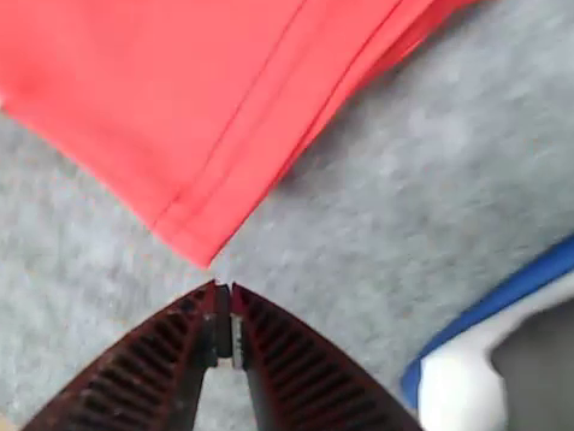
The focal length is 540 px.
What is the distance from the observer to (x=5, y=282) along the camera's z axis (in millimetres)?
205

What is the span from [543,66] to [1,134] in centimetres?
16.4

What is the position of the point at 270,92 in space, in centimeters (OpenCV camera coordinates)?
(-0.5, -3.6, 16.3)

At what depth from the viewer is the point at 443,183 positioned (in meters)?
0.174

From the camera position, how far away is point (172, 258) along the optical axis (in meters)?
0.194

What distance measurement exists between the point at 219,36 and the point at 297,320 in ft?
0.279

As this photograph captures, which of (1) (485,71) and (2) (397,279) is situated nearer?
(1) (485,71)

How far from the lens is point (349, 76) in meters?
0.156

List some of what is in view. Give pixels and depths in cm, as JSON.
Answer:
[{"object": "red shirt", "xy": [185, 54], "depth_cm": 15.9}]

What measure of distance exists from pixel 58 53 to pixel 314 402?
127 mm

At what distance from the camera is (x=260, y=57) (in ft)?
0.518

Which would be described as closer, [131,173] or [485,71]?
[485,71]

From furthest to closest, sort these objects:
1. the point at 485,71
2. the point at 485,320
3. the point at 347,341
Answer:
the point at 347,341 > the point at 485,320 > the point at 485,71

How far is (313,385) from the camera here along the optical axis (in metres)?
0.097

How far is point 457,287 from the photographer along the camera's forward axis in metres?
0.193

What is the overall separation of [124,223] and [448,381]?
0.118 m

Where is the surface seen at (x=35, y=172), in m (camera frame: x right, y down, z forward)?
(-0.084, -0.014, 0.180)

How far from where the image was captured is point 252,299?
12.7 centimetres
